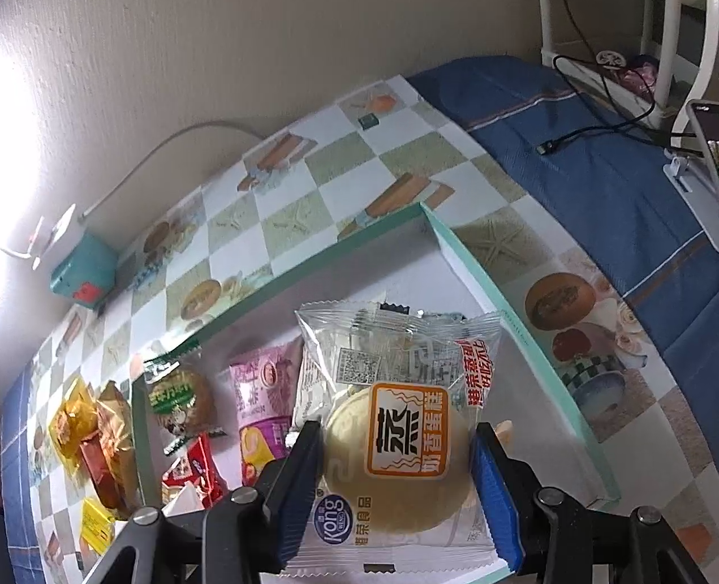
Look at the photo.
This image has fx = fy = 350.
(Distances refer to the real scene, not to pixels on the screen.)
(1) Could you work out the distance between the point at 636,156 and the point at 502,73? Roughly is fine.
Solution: ~21 centimetres
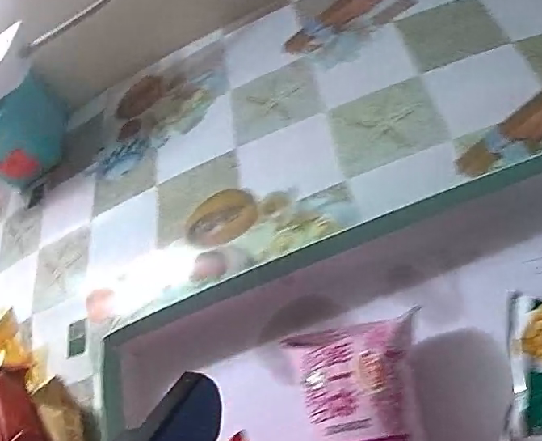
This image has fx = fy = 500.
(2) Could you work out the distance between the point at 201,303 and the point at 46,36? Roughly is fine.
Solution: ~26 centimetres
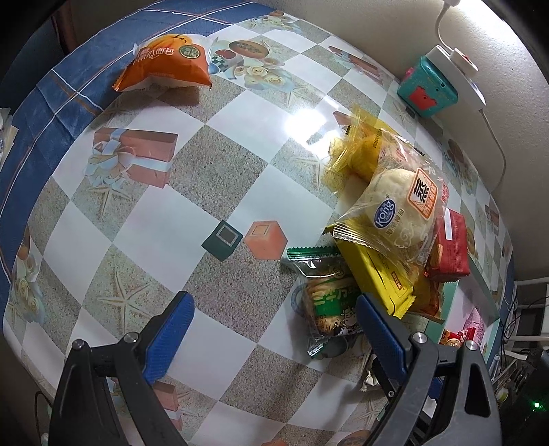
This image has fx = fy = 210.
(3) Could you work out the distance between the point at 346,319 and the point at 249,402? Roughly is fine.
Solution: ~10 centimetres
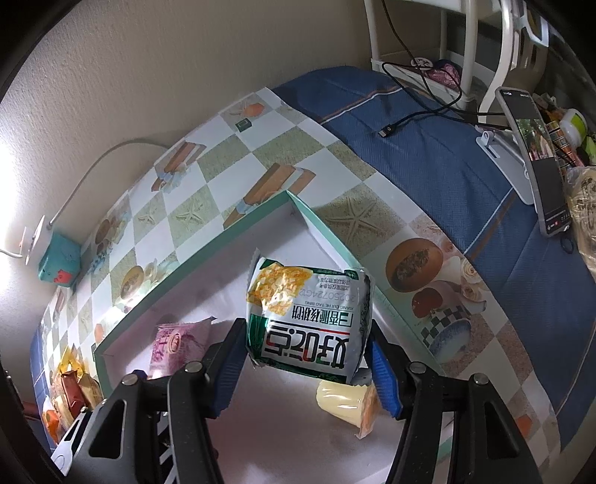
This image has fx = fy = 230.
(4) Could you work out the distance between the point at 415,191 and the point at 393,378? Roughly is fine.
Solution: ~18 centimetres
